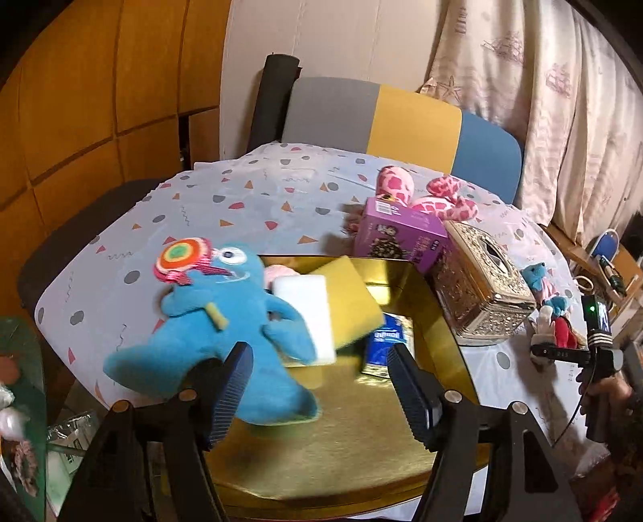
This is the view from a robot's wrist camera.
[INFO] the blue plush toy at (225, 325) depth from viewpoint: 17.1 cm
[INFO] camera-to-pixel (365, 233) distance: 32.6 cm
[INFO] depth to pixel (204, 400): 6.7 cm
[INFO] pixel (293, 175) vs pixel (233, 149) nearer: pixel (293, 175)
